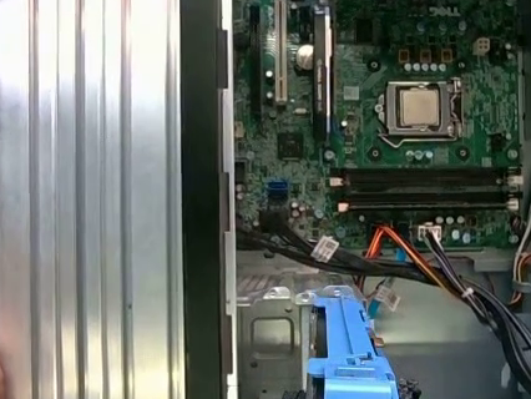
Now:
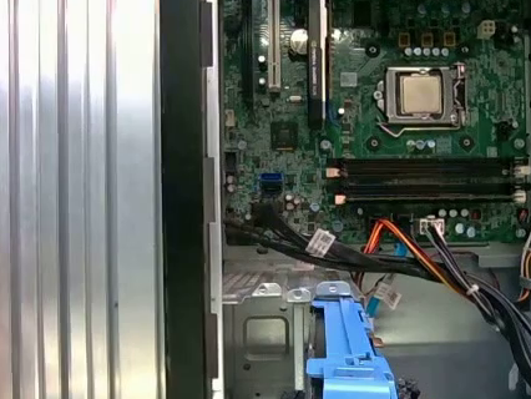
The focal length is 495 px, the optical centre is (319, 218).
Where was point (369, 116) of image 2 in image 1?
[371, 128]
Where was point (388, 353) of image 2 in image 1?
[388, 353]
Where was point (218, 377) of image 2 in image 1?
[233, 373]
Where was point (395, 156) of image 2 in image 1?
[395, 166]
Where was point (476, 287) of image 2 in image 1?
[471, 290]
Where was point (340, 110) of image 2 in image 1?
[343, 122]
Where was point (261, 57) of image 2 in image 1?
[268, 72]
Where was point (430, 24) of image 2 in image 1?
[428, 40]
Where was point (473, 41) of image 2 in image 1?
[468, 57]
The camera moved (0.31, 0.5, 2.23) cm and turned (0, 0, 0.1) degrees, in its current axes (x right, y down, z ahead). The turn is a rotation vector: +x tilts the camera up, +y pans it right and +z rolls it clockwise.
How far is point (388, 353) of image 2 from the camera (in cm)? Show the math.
In image 1: (388, 353)
Lens distortion: small
Without the rotation = (388, 353) rotated by (0, 0, -0.1) degrees = (388, 353)
Disparity in x = 388 - 388 = 0 px, too small to triangulate
Depth ≈ 41.2 cm
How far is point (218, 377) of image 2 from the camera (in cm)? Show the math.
In image 1: (233, 373)
Lens distortion: small
Without the rotation = (233, 373) rotated by (0, 0, -0.1) degrees = (233, 373)
Disparity in x = 233 - 218 = 15 px
Pixels from centre = 233 - 319 = -86 px
Depth = (focal length × move right - pixels from centre × move ahead) / disparity = (495 × 0.31 - (-86) × 2.23) / 15 = (153.45 - (-191.78)) / 15 = 345.23 / 15 = 23.0 cm
